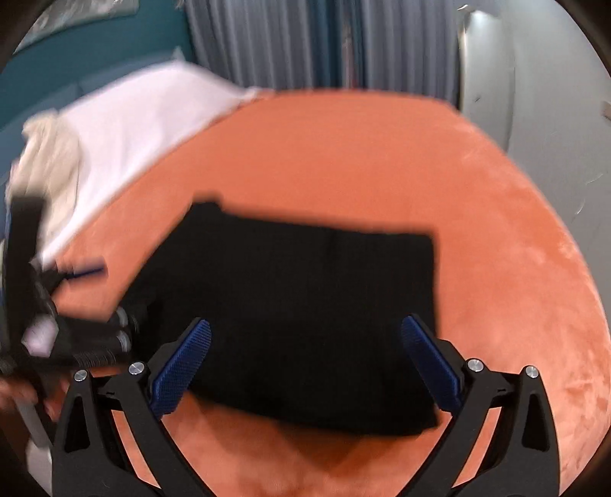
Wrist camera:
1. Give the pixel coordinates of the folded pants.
<305, 306>
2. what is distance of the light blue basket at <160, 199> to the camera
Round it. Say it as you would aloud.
Not found.
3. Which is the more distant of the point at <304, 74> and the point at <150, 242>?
The point at <304, 74>.
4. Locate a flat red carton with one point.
Flat red carton not visible.
